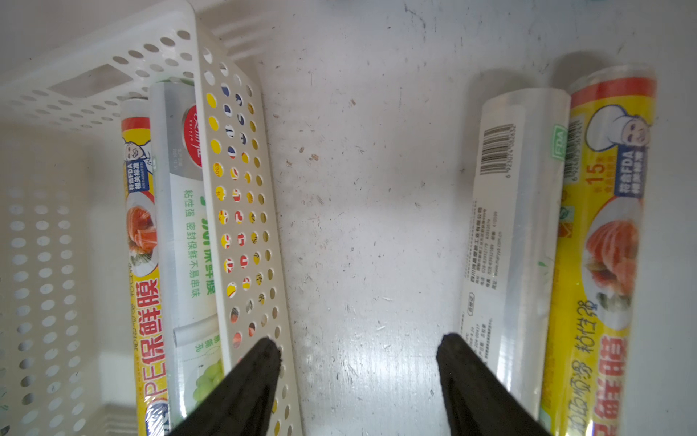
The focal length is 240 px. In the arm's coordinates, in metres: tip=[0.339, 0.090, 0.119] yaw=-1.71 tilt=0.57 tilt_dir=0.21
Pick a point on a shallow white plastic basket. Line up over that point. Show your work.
Shallow white plastic basket: at (69, 411)
Going straight down, the gripper lands at: (381, 289)
Offset right in the picture ≈ -0.311 m
Offset up in the picture ≈ -0.125 m
Picture right, in the arm's axes = (cos(yaw), sin(yaw)) = (cos(-1.71), sin(-1.71)) = (-0.139, -0.990)
Picture up, in the arm's axes = (-sin(yaw), cos(yaw)) = (0.990, -0.139)
Move = offset right * picture right + offset up * picture up = -0.311 * (-0.139, -0.990) + (-0.125) * (0.990, -0.139) = (-0.081, 0.325) m
Goal = tip + move = (0.339, 0.090) + (-0.081, 0.325) = (0.258, 0.415) m
Distance to move = sqrt((-0.081)^2 + 0.325^2) = 0.335 m
Lined up before the move (within 0.02 m)? 0.335 >= 0.02, so no
